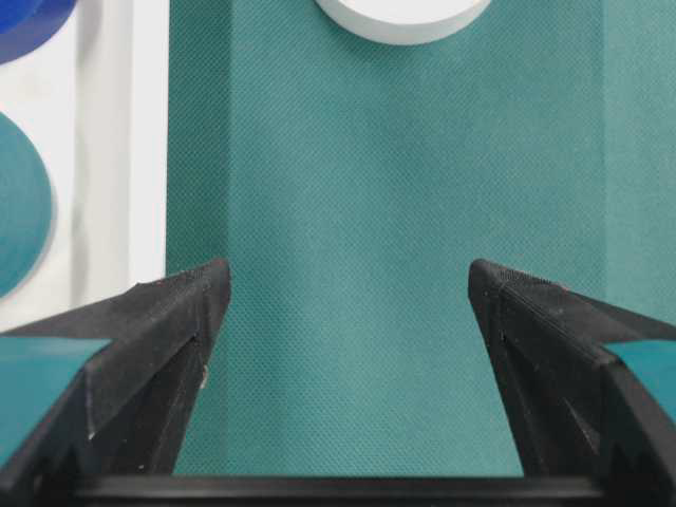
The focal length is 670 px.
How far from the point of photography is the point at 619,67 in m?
0.233

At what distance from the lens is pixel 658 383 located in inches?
3.48

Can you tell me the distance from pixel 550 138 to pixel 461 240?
47mm

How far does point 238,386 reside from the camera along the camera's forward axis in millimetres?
223

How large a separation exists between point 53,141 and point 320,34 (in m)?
0.099

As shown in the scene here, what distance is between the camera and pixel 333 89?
0.232 metres

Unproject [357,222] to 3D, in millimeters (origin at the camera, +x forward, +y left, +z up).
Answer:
(228, -10, 9)

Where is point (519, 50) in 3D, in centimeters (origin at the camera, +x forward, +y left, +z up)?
(23.3, -6.7, 6.9)

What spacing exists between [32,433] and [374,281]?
15.7cm

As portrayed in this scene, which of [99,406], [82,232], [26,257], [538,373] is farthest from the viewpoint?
[82,232]

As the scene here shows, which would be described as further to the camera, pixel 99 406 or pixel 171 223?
pixel 171 223

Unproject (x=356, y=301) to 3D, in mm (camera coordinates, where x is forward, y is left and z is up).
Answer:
(226, -10, -18)

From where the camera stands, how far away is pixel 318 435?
0.222 metres

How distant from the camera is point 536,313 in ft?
0.394

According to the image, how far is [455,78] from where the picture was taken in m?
0.232

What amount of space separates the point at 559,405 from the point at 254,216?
128 millimetres

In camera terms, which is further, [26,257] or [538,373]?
[26,257]

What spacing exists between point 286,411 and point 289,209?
0.067 m

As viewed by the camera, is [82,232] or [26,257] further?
[82,232]

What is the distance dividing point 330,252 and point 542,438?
0.115 meters

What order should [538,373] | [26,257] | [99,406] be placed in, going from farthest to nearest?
[26,257]
[538,373]
[99,406]

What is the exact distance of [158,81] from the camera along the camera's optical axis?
19.1 cm

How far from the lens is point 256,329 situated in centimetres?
22.5
